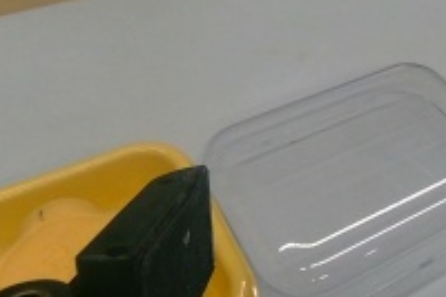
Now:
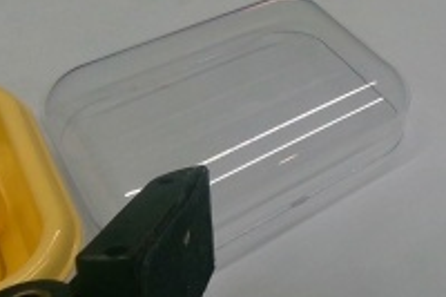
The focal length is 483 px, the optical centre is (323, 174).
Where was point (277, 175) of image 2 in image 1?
[404, 235]
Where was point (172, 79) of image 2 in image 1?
[300, 134]
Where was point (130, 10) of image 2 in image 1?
[256, 64]
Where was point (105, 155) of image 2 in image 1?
[248, 206]
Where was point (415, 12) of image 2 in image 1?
out of view
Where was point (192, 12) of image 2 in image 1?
[312, 68]
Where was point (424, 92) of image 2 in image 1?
out of view
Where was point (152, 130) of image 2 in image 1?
[287, 184]
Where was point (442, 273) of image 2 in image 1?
out of view
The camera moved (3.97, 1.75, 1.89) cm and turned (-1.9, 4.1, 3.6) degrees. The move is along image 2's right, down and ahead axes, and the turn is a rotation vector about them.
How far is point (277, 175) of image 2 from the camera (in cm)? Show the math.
Same point in image 1: (404, 235)
Lens distortion: small
Without the rotation = (404, 235) rotated by (1.9, -4.1, -3.6) degrees = (372, 214)
Parallax in x = 372 - 277 = 95 px
Pixels from centre = 372 - 323 = 49 px
Depth = (focal length × move right - pixels from centre × move ahead) / parallax = (483 × 3.97 - 49 × 1.89) / 95 = (1917.51 - 92.61) / 95 = 1824.9 / 95 = 19.2 cm
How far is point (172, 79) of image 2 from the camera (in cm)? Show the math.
Same point in image 1: (300, 134)
Lens distortion: small
Without the rotation = (300, 134) rotated by (1.9, -4.1, -3.6) degrees = (262, 120)
Parallax in x = 262 - 172 = 90 px
Pixels from centre = 262 - 323 = -61 px
Depth = (focal length × move right - pixels from centre × move ahead) / parallax = (483 × 3.97 - (-61) × 1.89) / 90 = (1917.51 - (-115.29)) / 90 = 2032.8 / 90 = 22.6 cm
